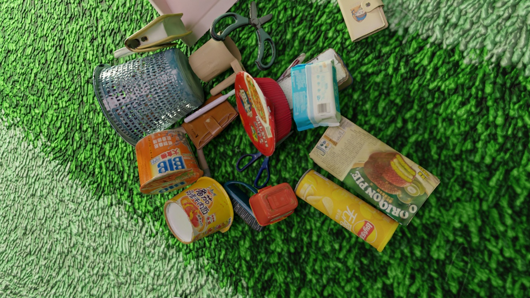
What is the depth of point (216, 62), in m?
0.884
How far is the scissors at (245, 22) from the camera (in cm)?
88.3
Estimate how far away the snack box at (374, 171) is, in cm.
78.0
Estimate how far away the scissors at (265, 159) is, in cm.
90.0
